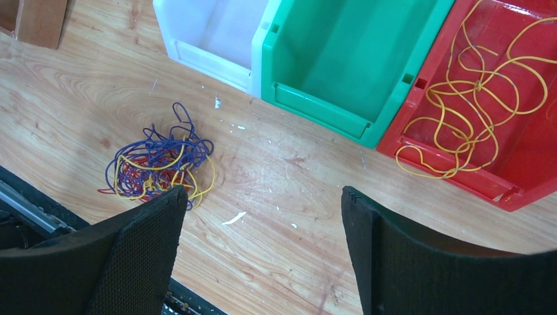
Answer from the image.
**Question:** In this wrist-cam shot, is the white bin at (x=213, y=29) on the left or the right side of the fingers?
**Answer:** My answer: left.

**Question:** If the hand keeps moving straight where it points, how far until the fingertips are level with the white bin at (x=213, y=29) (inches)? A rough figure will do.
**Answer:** 10 in ahead.

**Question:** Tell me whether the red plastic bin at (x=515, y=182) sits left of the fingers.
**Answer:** nope

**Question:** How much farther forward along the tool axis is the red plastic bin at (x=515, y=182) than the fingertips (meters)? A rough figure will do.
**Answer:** I'd say 0.05 m.

